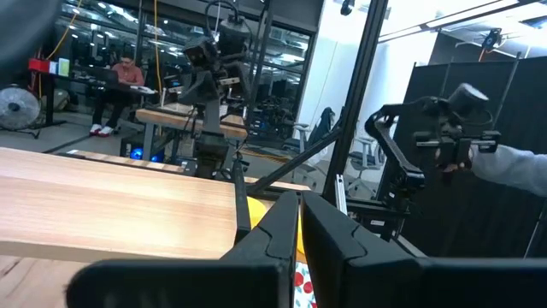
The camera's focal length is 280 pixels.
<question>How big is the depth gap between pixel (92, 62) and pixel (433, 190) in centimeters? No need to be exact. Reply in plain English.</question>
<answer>Pixel (92, 62) is farther by 111 cm.</answer>
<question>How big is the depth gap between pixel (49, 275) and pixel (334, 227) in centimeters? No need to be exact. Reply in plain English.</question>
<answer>Pixel (49, 275) is farther by 28 cm.</answer>
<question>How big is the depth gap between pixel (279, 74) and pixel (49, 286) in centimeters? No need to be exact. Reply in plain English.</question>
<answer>Pixel (279, 74) is farther by 340 cm.</answer>
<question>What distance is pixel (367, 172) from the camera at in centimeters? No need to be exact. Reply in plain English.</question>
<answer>342 cm from the camera.</answer>
